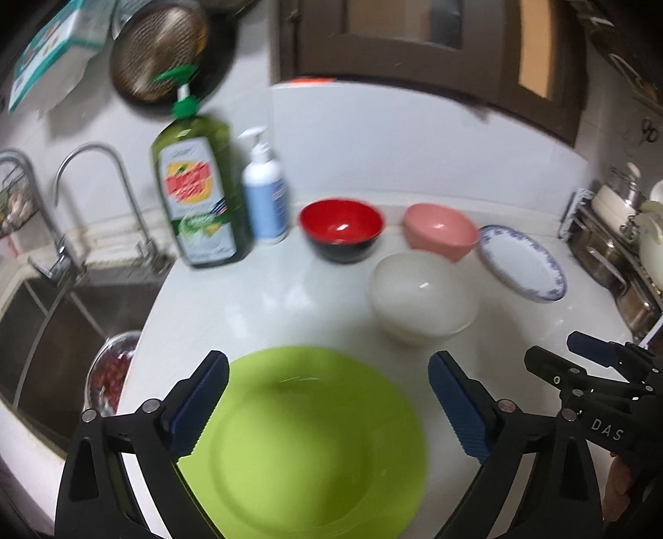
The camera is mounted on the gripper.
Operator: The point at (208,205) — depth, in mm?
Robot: 290 millimetres
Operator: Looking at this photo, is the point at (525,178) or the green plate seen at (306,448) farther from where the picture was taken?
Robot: the point at (525,178)
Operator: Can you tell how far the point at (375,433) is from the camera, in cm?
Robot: 19.2 centimetres
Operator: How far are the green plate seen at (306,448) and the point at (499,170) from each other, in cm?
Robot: 55.0 centimetres
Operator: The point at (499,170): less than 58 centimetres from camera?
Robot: yes
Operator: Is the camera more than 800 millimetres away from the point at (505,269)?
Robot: no
